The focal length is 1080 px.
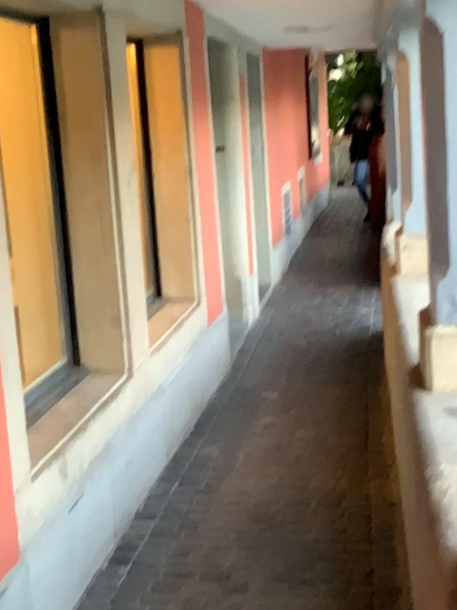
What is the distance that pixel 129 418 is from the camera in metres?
4.24

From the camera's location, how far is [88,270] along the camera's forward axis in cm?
416

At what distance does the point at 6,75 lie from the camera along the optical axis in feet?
11.6

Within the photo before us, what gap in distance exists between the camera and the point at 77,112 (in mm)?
4045

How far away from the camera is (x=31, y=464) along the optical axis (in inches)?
132

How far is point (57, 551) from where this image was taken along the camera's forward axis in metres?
3.27

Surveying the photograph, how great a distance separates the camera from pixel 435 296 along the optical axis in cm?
300

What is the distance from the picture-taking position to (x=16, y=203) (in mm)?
3615

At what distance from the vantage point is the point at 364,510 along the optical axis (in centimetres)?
406
